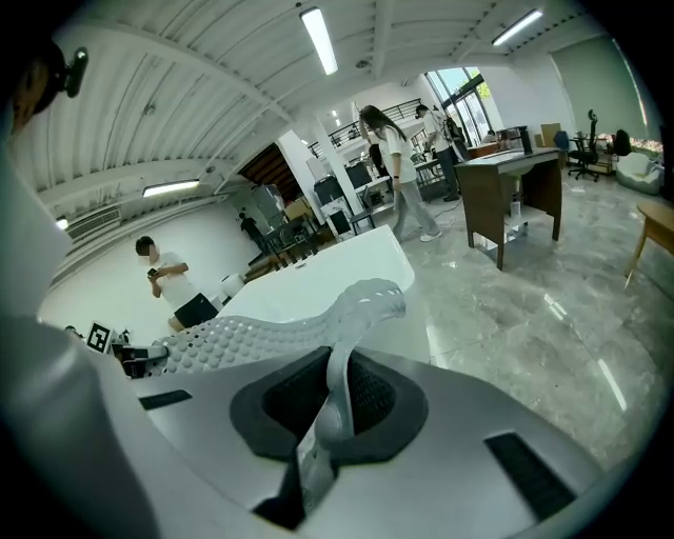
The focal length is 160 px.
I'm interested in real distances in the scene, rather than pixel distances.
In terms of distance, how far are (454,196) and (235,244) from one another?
5470mm

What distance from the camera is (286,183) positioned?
429.8 cm

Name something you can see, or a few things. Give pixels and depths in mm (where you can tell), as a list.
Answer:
- tub (326, 275): 1115 mm
- mat (340, 393)

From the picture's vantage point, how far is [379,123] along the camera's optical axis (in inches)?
47.38

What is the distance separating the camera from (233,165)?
2.980 m

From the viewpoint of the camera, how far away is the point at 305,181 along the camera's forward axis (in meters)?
3.531

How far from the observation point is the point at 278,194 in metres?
3.826

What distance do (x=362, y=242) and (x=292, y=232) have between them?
2.833 m

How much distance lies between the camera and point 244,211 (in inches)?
172.34

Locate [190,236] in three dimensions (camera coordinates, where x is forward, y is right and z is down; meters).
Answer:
(3.033, -3.480, -0.737)

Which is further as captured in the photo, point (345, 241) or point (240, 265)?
point (240, 265)

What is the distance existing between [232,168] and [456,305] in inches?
182.62

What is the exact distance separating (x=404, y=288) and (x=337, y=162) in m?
3.161

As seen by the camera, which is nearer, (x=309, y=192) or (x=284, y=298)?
(x=284, y=298)

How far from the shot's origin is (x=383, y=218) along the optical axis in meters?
3.154

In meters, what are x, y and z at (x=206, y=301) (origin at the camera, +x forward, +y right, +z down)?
(1.516, -1.456, 0.398)

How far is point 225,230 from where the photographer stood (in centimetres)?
403.3
